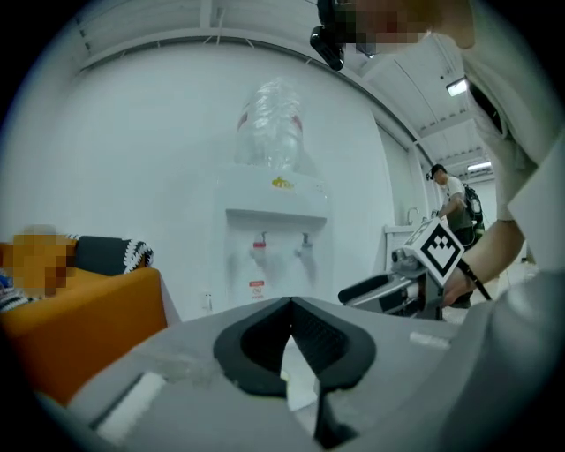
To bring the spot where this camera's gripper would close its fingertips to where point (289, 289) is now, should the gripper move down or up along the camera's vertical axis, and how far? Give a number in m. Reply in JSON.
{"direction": "down", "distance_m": 0.107}

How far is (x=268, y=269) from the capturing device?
12.34 inches

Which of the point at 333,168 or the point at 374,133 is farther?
the point at 374,133

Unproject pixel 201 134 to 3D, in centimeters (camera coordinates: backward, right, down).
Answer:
(-59.4, -46.8, -52.9)

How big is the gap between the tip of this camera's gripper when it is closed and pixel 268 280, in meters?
0.22

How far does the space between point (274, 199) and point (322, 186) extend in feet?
0.50

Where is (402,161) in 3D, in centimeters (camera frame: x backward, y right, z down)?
(-162.5, 192.2, -107.7)

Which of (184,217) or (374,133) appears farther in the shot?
(374,133)

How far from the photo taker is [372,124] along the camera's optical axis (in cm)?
123.4

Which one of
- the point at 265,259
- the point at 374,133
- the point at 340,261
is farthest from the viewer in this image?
the point at 374,133

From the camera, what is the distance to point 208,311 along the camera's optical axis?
550 millimetres

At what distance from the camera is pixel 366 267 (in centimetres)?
93.9

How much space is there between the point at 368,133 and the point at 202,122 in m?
1.57

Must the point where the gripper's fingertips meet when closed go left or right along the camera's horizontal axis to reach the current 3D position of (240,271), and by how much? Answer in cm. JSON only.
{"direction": "left", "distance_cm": 10.7}

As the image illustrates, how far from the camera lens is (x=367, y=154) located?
1.07m

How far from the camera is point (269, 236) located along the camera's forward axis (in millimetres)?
318

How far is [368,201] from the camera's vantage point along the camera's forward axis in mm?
994

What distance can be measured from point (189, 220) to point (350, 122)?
157.7 cm

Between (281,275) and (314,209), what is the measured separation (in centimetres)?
19.0

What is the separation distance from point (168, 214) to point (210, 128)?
21.30 inches

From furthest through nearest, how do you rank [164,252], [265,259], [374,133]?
1. [374,133]
2. [164,252]
3. [265,259]

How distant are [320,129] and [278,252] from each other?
1.03m

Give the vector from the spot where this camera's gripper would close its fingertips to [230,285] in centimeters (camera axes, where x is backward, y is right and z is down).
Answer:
(-16.4, -12.8, 7.7)

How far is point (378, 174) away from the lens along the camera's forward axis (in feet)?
3.62

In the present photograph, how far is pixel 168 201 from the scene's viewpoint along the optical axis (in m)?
0.53

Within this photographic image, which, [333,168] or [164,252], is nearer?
[164,252]

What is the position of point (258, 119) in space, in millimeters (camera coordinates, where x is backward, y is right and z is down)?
(-342, -81, -335)
